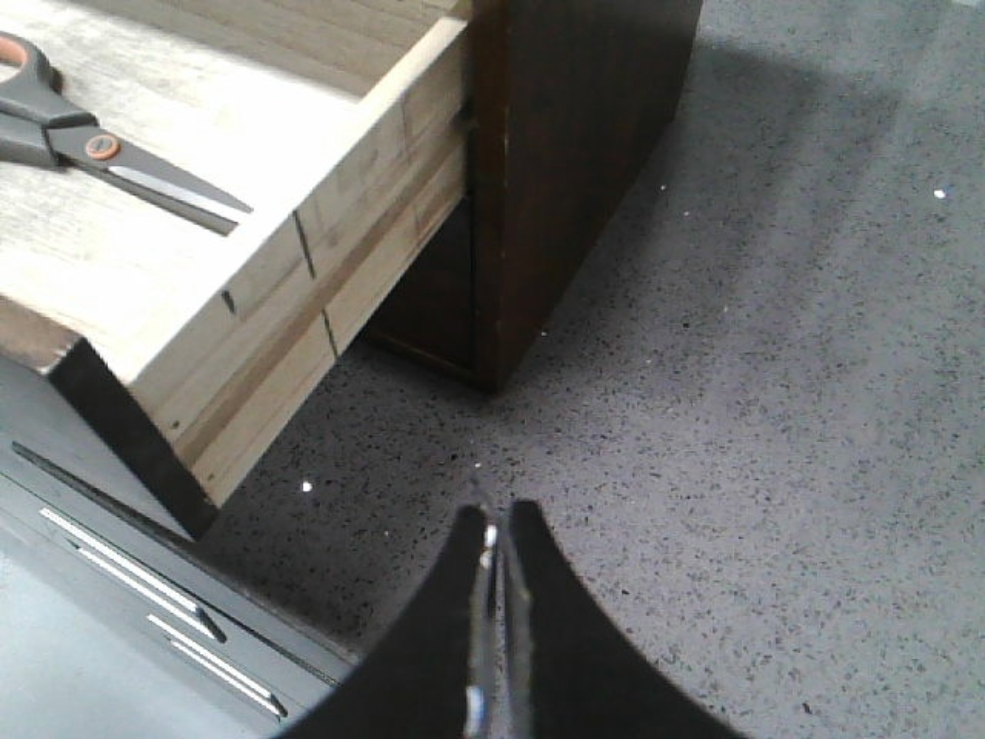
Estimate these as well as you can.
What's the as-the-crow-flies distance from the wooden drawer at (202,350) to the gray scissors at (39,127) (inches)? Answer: 6.1
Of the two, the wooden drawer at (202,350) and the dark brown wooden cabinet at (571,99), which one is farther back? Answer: dark brown wooden cabinet
